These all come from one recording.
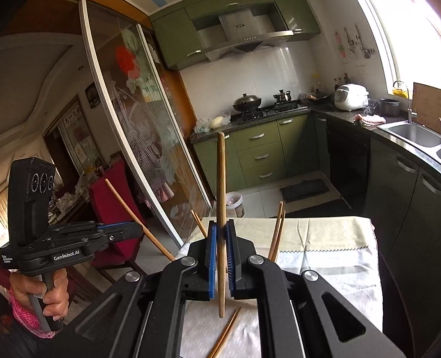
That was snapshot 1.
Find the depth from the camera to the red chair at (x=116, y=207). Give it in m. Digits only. 1.01
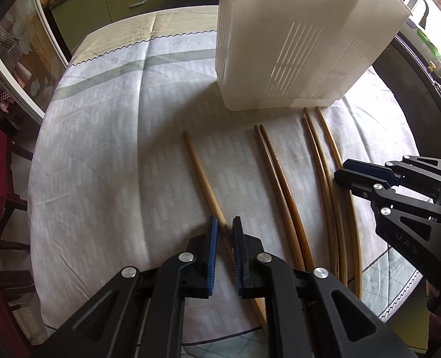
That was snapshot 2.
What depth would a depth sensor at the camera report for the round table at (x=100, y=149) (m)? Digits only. 0.14
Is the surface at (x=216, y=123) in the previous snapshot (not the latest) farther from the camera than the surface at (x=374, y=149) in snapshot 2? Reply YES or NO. YES.
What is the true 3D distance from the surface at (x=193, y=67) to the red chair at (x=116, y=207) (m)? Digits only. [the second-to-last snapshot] 1.82
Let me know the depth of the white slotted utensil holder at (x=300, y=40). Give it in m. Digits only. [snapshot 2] 0.08
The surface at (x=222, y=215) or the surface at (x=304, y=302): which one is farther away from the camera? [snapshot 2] surface at (x=222, y=215)
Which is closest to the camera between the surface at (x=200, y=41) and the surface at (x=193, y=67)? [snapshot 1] surface at (x=200, y=41)
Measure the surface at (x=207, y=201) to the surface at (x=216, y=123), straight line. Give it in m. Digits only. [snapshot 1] 0.86
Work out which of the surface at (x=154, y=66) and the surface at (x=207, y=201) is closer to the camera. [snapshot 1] surface at (x=154, y=66)
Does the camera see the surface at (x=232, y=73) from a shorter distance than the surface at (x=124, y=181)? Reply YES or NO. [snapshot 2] YES.
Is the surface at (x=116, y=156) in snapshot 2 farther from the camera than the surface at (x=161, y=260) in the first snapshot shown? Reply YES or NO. NO.
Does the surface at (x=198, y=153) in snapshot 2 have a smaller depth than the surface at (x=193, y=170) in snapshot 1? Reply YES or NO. YES.
